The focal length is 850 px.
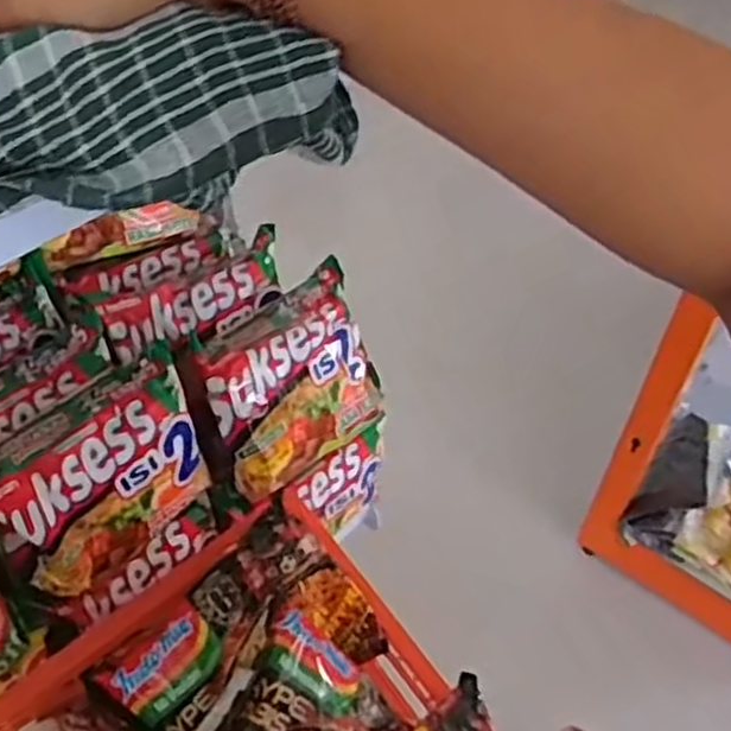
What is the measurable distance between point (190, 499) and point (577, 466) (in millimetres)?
1283

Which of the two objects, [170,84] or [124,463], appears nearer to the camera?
[170,84]

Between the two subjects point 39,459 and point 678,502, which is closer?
point 39,459

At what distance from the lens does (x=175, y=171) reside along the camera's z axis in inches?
10.69

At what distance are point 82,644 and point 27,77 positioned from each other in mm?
302

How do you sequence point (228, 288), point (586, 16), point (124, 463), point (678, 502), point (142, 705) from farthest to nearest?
point (678, 502) → point (228, 288) → point (124, 463) → point (142, 705) → point (586, 16)

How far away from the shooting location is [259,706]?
0.400 m

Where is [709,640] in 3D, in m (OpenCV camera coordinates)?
(0.598, 0.481, 1.563)

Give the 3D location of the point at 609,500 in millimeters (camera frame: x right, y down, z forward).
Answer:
(419, 232, 1525)

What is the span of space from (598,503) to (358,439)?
1.057 metres

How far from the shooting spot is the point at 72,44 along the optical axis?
0.270 metres

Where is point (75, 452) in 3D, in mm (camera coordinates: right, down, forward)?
(-167, 49, 473)

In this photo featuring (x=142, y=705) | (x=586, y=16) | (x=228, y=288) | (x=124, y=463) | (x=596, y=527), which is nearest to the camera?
(x=586, y=16)

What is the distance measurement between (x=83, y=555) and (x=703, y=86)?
1.335 feet

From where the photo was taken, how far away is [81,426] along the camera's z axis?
0.480m

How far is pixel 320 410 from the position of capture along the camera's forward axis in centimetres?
56.8

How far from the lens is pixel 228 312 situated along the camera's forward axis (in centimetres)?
58.0

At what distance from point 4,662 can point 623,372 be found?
1265 mm

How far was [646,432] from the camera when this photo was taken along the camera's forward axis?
1398 mm

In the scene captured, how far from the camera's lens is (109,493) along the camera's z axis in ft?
1.604

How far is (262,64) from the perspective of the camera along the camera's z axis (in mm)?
269

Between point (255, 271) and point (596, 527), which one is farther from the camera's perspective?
point (596, 527)

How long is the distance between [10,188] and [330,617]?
0.952 feet
